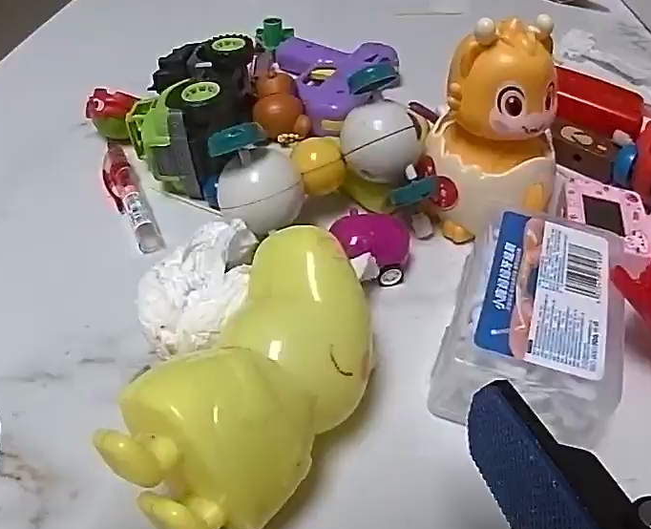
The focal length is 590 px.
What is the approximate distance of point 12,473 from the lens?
16.8 cm

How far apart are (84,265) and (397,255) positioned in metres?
0.132

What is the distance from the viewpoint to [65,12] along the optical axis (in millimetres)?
464

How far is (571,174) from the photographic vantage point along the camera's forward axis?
295mm

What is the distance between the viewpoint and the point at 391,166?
234 mm

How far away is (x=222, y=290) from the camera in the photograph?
20.0 cm

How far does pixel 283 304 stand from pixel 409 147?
9.8cm

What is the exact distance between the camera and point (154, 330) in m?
0.196

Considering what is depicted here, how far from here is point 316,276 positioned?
0.566 feet

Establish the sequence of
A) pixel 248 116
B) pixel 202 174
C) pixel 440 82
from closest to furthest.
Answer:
pixel 202 174 < pixel 248 116 < pixel 440 82

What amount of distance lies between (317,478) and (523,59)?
0.166 meters

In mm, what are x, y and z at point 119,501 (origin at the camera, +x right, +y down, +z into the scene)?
(-62, 76, 166)

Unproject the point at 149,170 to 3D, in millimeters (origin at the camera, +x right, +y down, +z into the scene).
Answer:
(-83, -45, 267)

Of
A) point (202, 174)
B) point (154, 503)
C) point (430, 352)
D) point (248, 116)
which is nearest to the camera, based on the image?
point (154, 503)

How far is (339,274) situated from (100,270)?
0.117m

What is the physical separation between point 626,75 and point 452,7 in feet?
0.536

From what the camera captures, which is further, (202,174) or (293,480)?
(202,174)

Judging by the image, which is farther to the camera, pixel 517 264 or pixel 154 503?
pixel 517 264

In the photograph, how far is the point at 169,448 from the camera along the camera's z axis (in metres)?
0.134

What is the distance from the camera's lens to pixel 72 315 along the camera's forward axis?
0.718 feet

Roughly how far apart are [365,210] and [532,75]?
0.099 meters

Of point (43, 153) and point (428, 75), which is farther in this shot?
point (428, 75)

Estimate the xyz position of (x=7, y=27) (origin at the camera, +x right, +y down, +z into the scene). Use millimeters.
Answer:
(-1472, -1120, 2298)
